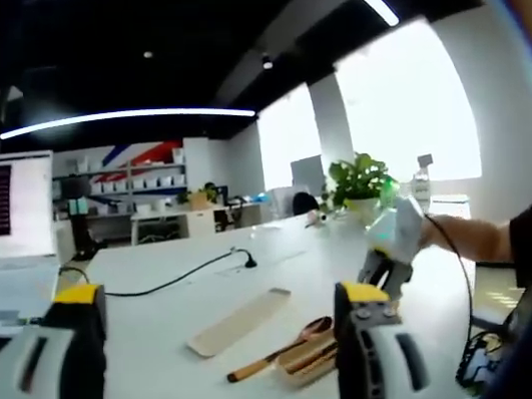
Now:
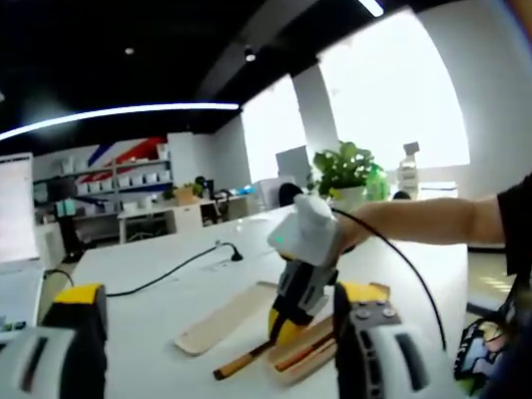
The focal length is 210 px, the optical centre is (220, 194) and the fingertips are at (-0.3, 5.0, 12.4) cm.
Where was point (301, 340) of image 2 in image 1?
[311, 345]
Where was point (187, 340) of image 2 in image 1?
[200, 342]
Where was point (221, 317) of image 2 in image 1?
[234, 321]
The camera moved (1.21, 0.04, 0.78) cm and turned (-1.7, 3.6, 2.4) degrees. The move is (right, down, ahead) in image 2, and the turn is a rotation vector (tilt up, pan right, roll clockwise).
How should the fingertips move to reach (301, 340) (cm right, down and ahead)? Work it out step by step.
In image 1: (311, 345)
Lens distortion: too large to triangulate
Depth ~ 21.8 cm
Right of the camera ~ 10.9 cm
Down from the camera ~ 19.8 cm
Offset = (right, down, depth) - fingertips = (10.9, 19.8, 21.8) - (-0.3, 5.0, 12.4) = (11.2, 14.8, 9.4) cm
Would the fingertips close on that exact spot? no
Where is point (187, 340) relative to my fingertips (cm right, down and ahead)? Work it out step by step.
In image 1: (200, 342)
Lens distortion: too large to triangulate
Depth ~ 26.3 cm
Right of the camera ~ -5.0 cm
Down from the camera ~ 22.4 cm
Offset = (right, down, depth) - fingertips = (-5.0, 22.4, 26.3) - (-0.3, 5.0, 12.4) = (-4.7, 17.4, 13.9) cm
Would the fingertips close on that exact spot? no
